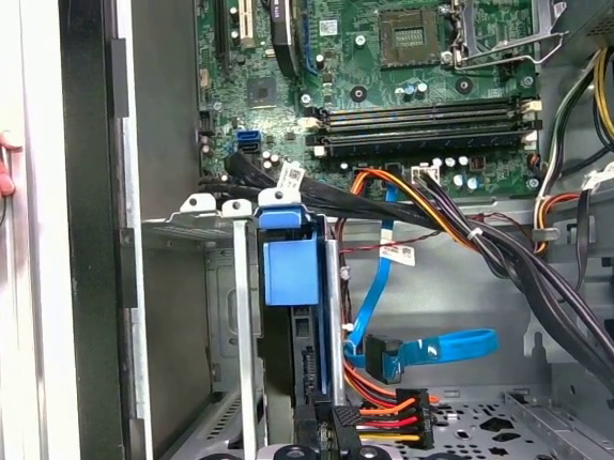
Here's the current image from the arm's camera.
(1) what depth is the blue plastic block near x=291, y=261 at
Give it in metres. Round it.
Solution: Maybe 0.17 meters.
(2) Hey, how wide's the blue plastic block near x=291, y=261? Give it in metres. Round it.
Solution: roughly 0.02 meters
